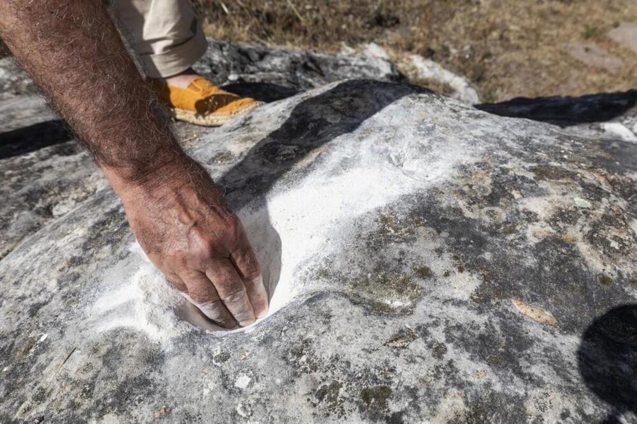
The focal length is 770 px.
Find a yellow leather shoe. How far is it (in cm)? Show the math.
Position in the image: (203, 102)
Endpoints: (153, 90), (263, 103)
Span in the image = √((263 − 153)² + (103 − 90)²) = 111 px
True span ≈ 24.0 cm
Depth = focal length × true span ÷ span in the image = 770 × 24.0 ÷ 111 = 166.5 cm
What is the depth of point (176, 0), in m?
1.677
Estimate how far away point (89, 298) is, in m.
1.133
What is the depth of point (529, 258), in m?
1.085
